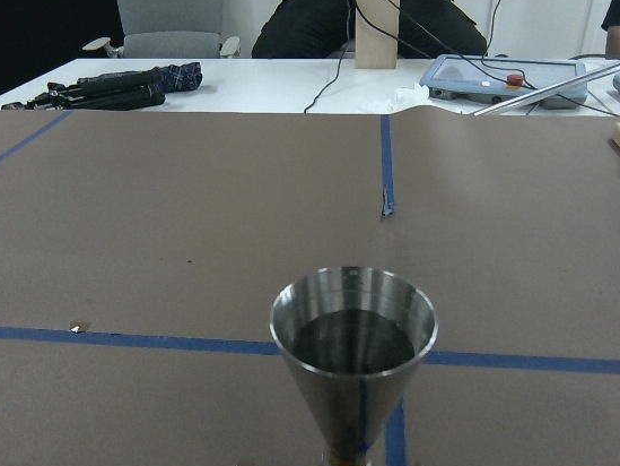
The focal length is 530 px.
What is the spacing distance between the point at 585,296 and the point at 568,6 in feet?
7.790

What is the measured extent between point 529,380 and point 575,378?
25 millimetres

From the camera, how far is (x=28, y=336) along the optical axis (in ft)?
1.053

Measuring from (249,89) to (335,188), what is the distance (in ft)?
2.218

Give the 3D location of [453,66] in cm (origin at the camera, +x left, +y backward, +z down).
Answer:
(-29.8, -108.2, -34.6)

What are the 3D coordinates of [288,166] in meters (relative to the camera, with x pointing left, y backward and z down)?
(0.021, -0.516, -0.065)

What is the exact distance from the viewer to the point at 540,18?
2.289m

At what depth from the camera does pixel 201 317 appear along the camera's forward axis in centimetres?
33.1

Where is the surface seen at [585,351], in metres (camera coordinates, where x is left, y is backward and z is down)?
(-0.156, -0.297, 0.067)

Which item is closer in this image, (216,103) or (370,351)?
(370,351)

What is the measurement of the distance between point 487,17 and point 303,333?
2475mm

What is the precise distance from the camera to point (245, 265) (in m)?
0.377

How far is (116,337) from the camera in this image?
1.042 feet

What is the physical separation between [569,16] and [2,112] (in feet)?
7.733

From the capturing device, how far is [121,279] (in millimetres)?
367

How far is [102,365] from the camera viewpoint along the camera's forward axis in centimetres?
29.9

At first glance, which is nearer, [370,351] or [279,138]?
[370,351]

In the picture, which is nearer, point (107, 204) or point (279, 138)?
point (107, 204)

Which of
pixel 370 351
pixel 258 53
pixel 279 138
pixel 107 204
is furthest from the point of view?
pixel 258 53

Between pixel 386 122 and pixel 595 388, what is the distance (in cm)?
40.0

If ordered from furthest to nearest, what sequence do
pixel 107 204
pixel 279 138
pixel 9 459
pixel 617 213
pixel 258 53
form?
pixel 258 53
pixel 279 138
pixel 107 204
pixel 617 213
pixel 9 459

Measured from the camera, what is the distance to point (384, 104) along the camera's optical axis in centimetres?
91.9

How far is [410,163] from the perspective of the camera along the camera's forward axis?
515 millimetres
